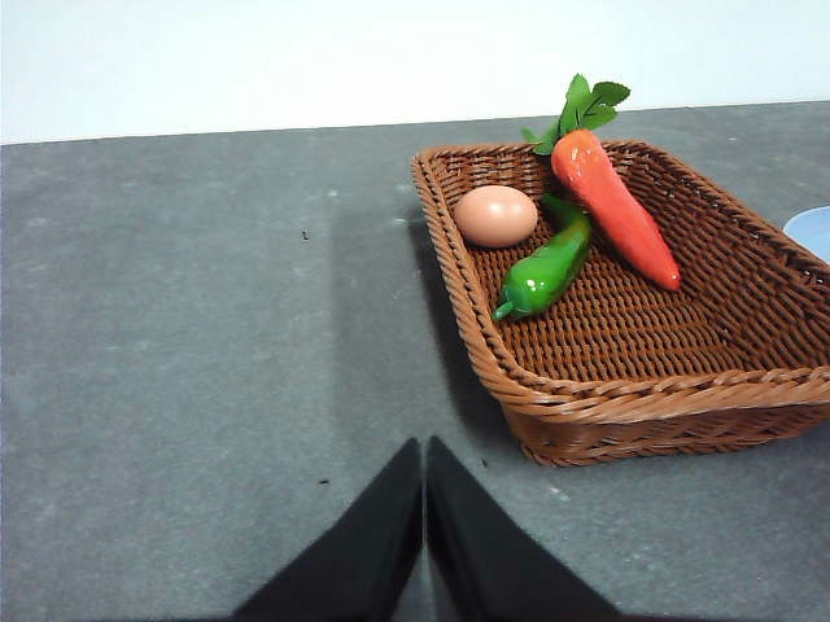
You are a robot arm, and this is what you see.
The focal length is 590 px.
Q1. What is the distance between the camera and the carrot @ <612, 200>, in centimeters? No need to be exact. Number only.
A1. 41

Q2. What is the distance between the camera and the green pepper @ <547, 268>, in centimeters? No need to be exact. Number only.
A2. 35

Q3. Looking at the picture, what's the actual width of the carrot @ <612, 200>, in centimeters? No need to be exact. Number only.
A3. 3

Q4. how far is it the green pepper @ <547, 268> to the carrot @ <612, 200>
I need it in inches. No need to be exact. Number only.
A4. 4

